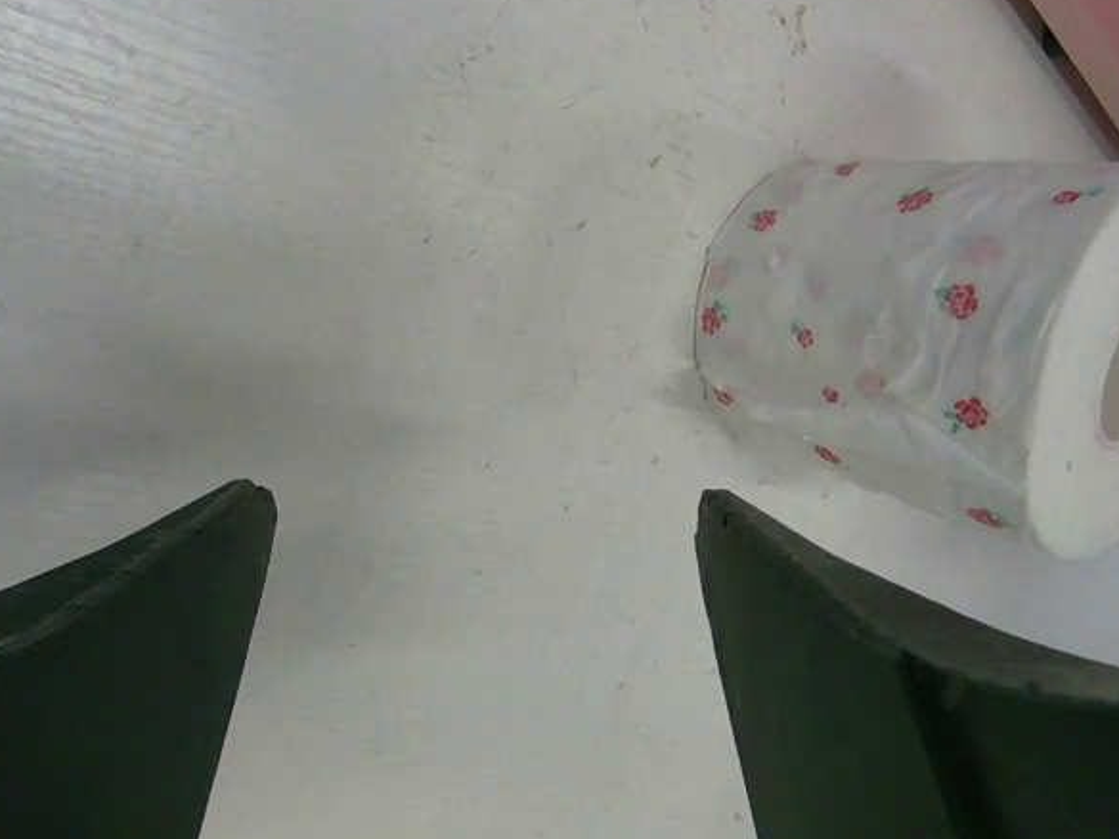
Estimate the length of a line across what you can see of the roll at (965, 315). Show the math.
Physical span ≈ 10.0 cm
Edge pixels: (965, 163), (965, 522)
Span in pixels = 522 - 163 = 359 px
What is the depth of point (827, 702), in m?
0.087
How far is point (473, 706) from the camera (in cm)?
27.5
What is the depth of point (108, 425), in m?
0.192
